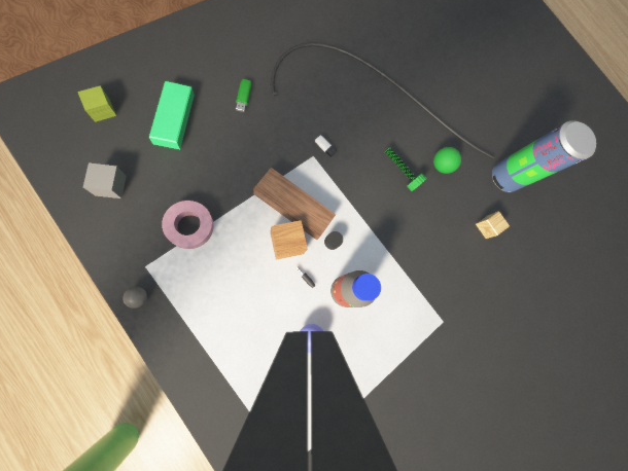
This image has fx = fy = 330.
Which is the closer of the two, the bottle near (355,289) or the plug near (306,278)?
the bottle
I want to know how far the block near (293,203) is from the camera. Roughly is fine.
approximately 45 centimetres
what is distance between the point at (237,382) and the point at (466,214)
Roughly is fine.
approximately 41 centimetres
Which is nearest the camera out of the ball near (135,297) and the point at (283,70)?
the ball near (135,297)
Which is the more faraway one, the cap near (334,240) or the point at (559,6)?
the point at (559,6)
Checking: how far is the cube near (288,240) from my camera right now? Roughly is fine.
approximately 42 centimetres
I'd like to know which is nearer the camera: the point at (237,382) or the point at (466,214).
the point at (237,382)
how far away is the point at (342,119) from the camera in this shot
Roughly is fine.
approximately 52 centimetres
